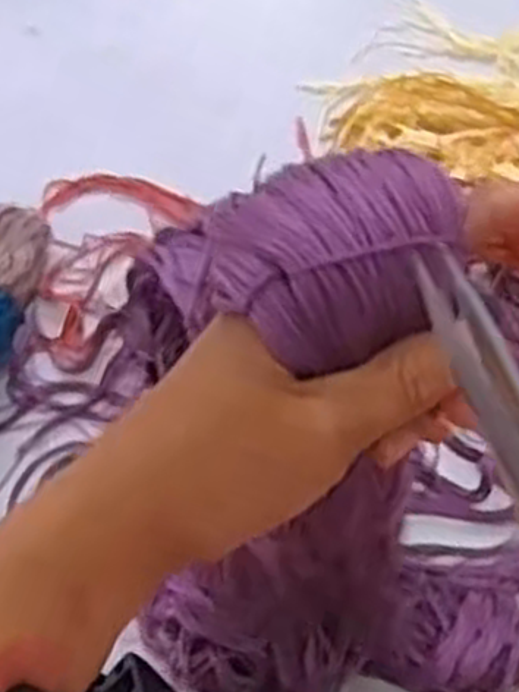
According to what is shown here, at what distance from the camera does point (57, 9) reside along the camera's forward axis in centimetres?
81.6

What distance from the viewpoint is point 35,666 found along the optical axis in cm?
31.3

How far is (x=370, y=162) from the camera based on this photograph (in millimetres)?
319

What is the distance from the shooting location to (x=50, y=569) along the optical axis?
0.309 metres

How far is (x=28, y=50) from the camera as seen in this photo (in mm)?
805

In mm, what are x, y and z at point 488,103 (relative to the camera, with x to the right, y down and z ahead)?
(157, -167, 749)

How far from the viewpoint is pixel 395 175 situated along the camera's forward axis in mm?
314

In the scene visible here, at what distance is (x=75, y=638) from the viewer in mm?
315

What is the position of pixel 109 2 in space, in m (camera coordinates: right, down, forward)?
(-0.110, -0.253, 0.817)

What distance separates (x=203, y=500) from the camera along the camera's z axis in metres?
0.308

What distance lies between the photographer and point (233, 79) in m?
0.788

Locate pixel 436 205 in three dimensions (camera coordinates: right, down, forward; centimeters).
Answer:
(5.0, -3.9, 30.9)
